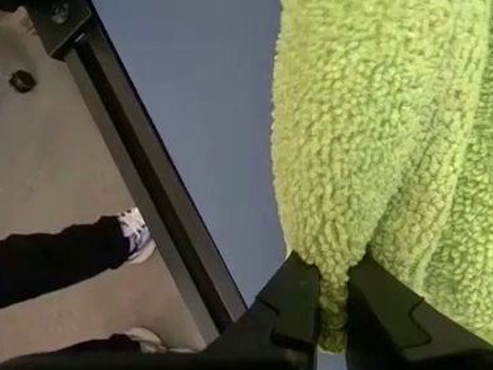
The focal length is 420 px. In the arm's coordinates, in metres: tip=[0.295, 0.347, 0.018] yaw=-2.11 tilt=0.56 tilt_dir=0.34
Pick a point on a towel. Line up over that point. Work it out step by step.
Towel: at (489, 141)
Going straight down, the gripper lands at: (343, 254)
Error right in the picture ≈ 0.039 m
Error up in the picture ≈ 0.032 m
Picture right, in the arm's axes = (cos(yaw), sin(yaw)) = (cos(-2.11), sin(-2.11)) = (-0.513, -0.858)
Picture up, in the arm's axes = (-sin(yaw), cos(yaw)) = (0.858, -0.513)
Move = error right × picture right + error up × picture up = 0.039 × (-0.513, -0.858) + 0.032 × (0.858, -0.513) = (0.007, -0.050) m
Target = tip + move = (0.295, 0.347) + (0.007, -0.050) = (0.302, 0.297) m
Distance to move = √(0.007² + (-0.050)²) = 0.050 m
Lined up before moving (within 0.02 m)? 0.050 ≥ 0.02, so no
